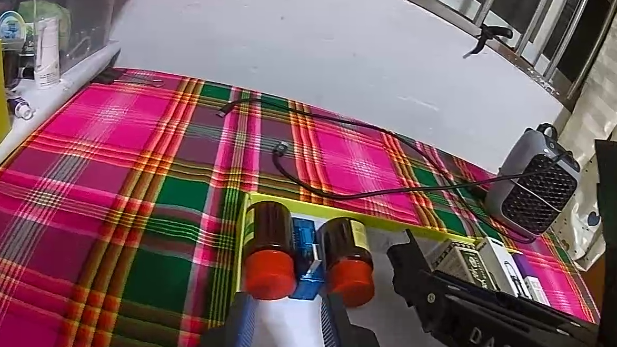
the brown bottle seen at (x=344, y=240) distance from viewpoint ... 0.203 meters
